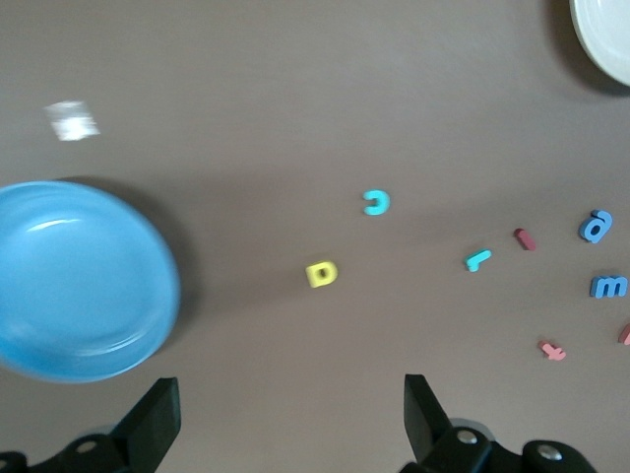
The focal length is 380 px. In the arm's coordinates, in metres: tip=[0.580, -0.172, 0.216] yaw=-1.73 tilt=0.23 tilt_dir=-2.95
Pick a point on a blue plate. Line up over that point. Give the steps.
Blue plate: pixel (91, 281)
Going straight down, the gripper lands at: (288, 235)
Gap right in the image ≈ -0.195 m
Gap up in the image ≈ -0.035 m
Image right, in the arm's axes = (cos(yaw), sin(yaw)) = (cos(-1.73), sin(-1.73)) = (-0.159, -0.987)
Image up, in the arm's axes = (-sin(yaw), cos(yaw)) = (0.987, -0.159)
Move = gap right · image right + gap up · image up = -0.195 · (-0.159, -0.987) + (-0.035) · (0.987, -0.159) = (-0.004, 0.198) m
Goal = tip + move = (0.580, -0.172) + (-0.004, 0.198) = (0.576, 0.026) m
Length of the move = √((-0.004)² + 0.198²) = 0.198 m
Lined up already (within 0.02 m)? 0.198 ≥ 0.02, so no
